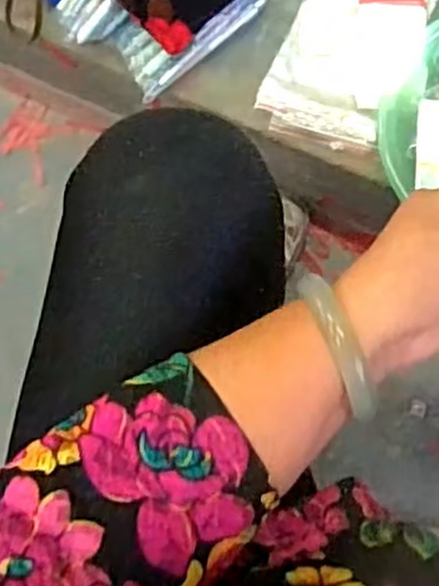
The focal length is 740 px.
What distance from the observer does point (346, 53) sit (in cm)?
68.0

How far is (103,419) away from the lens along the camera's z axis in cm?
35.9

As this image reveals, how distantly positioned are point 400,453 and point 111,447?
0.529 meters

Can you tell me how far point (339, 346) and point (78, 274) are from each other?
157mm

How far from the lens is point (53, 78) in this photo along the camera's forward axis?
93.2cm

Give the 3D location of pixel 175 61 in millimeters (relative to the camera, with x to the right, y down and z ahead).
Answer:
(-42, -217, 676)

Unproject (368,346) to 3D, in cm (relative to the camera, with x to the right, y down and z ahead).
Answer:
(7.1, 2.4, 35.4)

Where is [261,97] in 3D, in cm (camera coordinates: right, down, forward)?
(3.9, -18.7, 68.8)

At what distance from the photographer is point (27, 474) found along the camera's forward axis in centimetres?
35.1

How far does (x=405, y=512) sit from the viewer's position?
805 mm

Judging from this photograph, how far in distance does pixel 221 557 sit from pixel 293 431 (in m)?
0.063

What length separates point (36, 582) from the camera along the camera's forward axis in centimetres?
33.2

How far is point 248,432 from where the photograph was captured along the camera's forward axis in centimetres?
34.7

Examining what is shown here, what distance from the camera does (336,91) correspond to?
2.235ft

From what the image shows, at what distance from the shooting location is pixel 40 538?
0.335 metres
